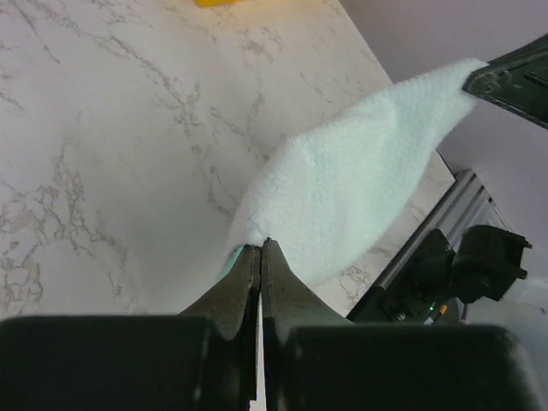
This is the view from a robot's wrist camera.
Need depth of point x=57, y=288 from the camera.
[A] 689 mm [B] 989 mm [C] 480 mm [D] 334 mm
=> D
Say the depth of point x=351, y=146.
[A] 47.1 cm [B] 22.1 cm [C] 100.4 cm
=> B
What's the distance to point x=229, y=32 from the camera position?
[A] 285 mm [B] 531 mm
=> B
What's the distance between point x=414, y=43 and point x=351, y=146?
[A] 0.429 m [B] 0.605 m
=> B
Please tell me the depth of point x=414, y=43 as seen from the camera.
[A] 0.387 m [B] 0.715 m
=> B
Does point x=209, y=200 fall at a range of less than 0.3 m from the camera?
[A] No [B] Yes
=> A
